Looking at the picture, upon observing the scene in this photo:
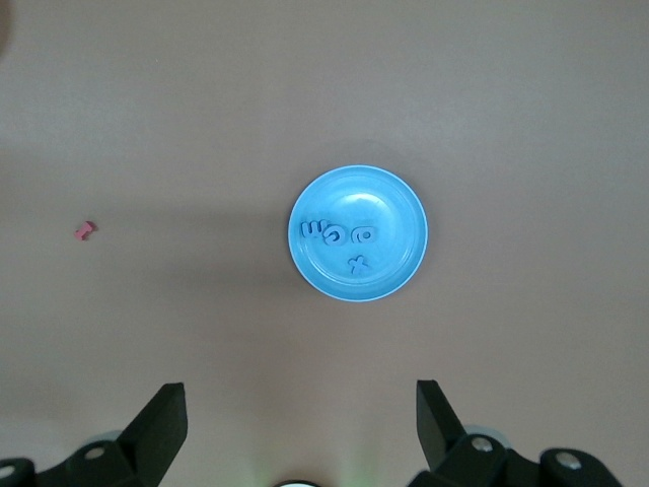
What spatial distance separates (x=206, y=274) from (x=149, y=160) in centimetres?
18.9

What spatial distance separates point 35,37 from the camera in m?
0.553

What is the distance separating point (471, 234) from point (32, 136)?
66.8 cm

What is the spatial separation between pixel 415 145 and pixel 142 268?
1.493 feet

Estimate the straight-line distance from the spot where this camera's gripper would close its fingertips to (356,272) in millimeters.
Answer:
430

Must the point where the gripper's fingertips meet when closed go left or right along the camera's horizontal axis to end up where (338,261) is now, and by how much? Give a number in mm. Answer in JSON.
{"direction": "right", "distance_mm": 28}

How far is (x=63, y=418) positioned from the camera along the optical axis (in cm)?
68.0

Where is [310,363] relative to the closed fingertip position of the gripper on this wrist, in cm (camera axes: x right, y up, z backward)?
(-1.5, -13.1, -46.7)

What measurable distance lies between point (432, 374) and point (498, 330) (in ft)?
0.407

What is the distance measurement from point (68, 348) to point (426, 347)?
59.1cm

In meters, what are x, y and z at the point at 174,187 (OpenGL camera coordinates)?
(-0.227, 0.087, -0.585)

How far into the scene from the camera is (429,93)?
1.767 ft

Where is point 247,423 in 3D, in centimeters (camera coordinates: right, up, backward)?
(-13.3, -30.2, -66.0)

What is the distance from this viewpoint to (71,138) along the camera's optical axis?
579 mm

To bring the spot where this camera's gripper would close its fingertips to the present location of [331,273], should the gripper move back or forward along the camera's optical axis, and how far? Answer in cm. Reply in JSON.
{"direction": "forward", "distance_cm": 42.7}

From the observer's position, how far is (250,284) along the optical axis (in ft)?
2.002

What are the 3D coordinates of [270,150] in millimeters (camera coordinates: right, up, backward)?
(-82, 136, -567)

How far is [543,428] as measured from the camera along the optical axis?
0.630 metres

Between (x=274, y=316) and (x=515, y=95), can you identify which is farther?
(x=274, y=316)

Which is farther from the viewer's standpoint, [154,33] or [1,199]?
[1,199]

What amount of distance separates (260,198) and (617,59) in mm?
519

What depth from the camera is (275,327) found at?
622 millimetres

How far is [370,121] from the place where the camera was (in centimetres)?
55.0

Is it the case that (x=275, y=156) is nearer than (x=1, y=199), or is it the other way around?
(x=275, y=156)

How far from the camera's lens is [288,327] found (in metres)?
0.621
